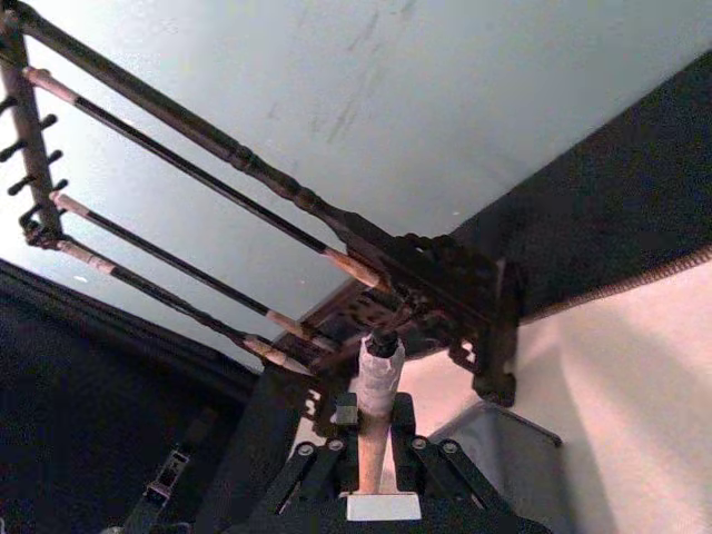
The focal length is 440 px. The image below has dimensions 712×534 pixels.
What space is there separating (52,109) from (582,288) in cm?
59.5

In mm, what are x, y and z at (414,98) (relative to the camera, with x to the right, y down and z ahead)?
(50, -139, 359)

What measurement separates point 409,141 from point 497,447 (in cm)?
28.3

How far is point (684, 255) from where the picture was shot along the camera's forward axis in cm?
20.6

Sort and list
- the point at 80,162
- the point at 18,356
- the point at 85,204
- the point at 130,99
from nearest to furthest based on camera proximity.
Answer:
the point at 130,99 → the point at 80,162 → the point at 85,204 → the point at 18,356

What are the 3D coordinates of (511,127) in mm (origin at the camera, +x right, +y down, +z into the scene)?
(127, -113, 352)

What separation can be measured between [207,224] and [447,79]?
0.406 metres

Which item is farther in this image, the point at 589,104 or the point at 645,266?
the point at 589,104

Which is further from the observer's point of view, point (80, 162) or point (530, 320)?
point (80, 162)

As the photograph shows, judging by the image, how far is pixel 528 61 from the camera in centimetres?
30.7

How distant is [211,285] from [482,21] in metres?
0.275

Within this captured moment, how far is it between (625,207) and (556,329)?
0.276 feet

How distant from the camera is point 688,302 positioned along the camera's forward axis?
0.192 meters

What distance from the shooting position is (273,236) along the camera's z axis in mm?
592

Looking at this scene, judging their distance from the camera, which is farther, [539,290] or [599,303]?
[539,290]

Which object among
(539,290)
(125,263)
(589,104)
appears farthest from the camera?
(125,263)

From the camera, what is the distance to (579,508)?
0.189 m

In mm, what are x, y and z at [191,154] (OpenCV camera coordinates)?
(-186, -131, 503)

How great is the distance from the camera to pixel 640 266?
0.228 meters

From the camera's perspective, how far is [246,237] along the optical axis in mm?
615

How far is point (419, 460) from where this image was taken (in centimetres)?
13.7

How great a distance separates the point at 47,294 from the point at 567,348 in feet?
3.688

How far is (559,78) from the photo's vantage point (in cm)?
31.0
